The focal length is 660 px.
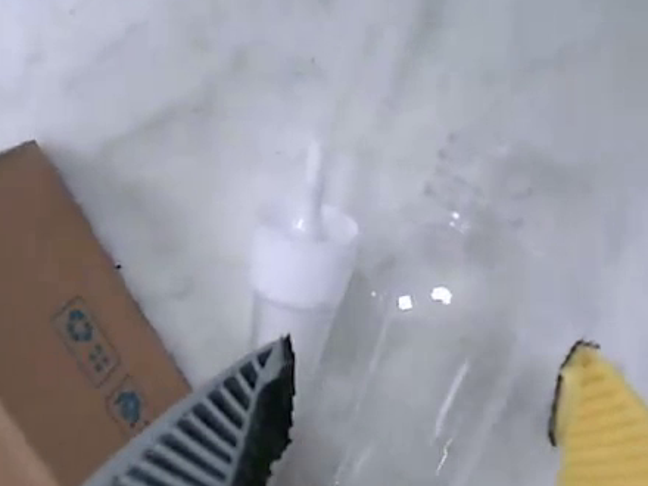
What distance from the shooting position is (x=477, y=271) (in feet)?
0.52

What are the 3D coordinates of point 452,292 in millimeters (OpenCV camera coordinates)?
(31, 12, 160)

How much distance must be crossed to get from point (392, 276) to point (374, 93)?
0.144ft

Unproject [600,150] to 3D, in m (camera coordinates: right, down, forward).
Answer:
(0.059, -0.020, 0.142)

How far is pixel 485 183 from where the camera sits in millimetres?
149

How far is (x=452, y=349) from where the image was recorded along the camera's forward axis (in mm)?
166

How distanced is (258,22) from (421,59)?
37 mm

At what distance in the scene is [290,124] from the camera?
6.10 inches

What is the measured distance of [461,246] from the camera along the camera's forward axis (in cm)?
15.6

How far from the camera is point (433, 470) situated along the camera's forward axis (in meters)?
0.18

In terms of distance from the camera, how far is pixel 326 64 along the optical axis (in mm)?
148

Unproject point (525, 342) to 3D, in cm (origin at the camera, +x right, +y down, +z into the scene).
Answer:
(4.9, 2.4, 16.1)

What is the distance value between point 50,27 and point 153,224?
0.170 feet

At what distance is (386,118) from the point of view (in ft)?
0.49

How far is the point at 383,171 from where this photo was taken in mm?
154

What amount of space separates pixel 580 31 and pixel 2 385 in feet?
0.43

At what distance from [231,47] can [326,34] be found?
2.2 centimetres
